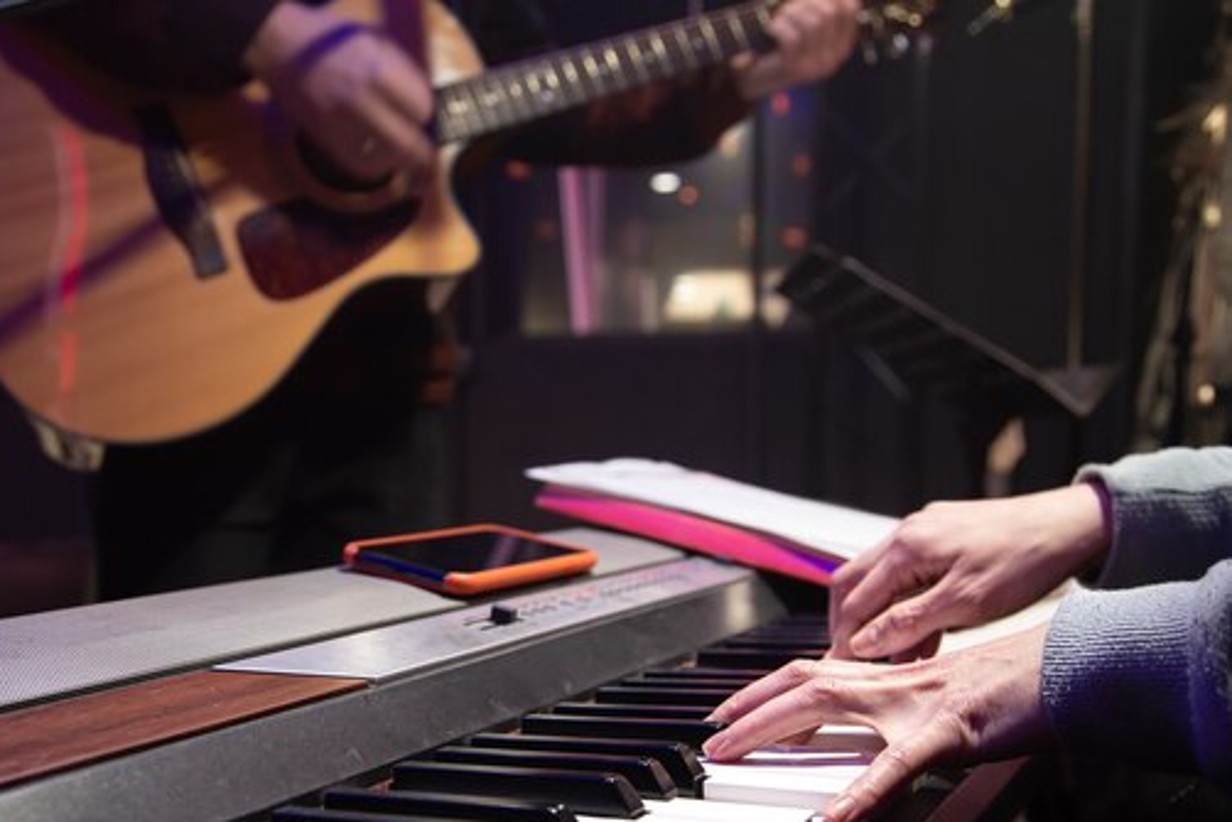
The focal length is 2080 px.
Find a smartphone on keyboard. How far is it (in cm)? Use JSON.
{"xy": [469, 558], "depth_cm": 94.3}
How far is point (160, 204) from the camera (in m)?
1.25
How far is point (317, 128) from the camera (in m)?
1.30
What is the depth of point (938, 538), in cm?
91.7
